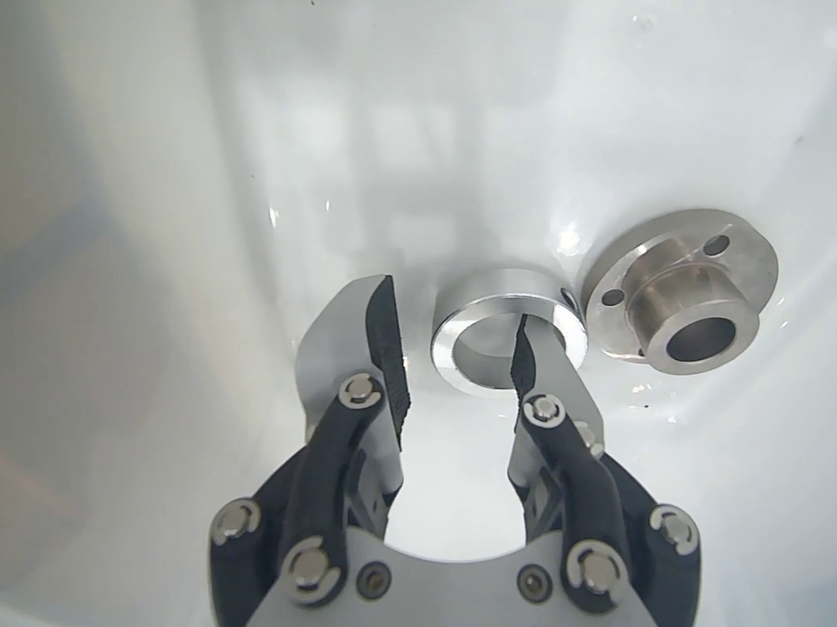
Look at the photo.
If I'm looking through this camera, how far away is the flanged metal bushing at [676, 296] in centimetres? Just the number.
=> 9.7
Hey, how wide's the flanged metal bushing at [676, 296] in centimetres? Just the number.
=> 4.5
